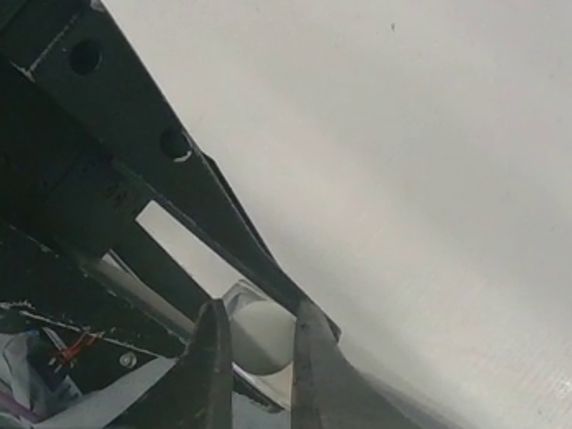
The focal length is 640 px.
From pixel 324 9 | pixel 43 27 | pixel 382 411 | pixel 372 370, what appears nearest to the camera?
pixel 382 411

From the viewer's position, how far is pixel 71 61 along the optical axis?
13.6 centimetres

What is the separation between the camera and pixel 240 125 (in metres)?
0.569

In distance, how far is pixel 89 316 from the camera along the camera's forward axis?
16.2cm

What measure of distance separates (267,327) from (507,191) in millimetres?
360

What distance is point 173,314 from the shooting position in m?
0.178

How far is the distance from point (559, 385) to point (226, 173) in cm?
30.9

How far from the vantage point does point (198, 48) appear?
60.8 centimetres

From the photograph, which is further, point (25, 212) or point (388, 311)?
point (388, 311)

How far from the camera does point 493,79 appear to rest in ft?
1.669

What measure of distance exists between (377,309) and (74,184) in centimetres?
34.5

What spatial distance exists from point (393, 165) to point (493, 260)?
10.8cm

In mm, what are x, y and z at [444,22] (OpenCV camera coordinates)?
(131, -158, 537)

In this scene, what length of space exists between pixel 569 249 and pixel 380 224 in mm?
136

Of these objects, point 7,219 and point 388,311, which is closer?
point 7,219

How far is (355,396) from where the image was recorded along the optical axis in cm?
8.9

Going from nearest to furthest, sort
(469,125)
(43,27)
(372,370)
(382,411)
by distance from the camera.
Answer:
(382,411) → (43,27) → (372,370) → (469,125)

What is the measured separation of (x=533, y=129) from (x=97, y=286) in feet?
1.346

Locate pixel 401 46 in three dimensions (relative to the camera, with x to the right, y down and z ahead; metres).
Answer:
(0.096, -0.139, 0.542)

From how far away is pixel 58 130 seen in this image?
0.159 m

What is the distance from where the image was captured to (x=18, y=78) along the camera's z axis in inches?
5.57

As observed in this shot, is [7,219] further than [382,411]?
Yes

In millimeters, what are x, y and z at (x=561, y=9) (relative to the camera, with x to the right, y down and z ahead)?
(215, -160, 509)
